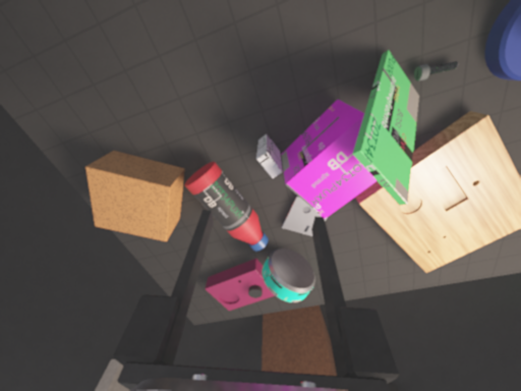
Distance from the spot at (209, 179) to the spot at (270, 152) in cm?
8.6 cm

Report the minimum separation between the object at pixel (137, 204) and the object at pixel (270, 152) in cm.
11.6 cm

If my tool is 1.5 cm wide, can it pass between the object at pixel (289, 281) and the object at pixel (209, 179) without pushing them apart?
yes

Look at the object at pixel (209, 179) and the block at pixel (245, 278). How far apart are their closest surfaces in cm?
5.4 cm

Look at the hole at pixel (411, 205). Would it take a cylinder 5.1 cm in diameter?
no

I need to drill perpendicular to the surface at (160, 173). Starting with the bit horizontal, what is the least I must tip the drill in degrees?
0 deg

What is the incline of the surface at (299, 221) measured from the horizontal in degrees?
0 deg

